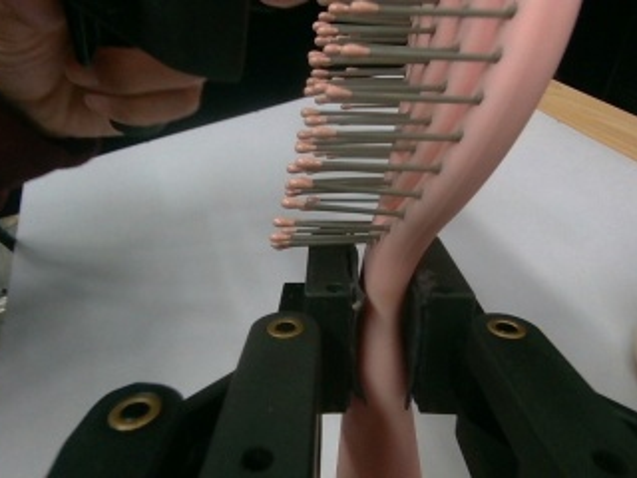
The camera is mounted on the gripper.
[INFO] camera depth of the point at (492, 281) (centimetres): 28
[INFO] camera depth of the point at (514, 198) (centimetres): 33
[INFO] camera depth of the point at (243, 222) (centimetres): 36
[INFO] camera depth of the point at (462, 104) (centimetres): 7
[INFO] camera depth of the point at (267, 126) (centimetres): 47
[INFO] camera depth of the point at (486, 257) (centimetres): 29
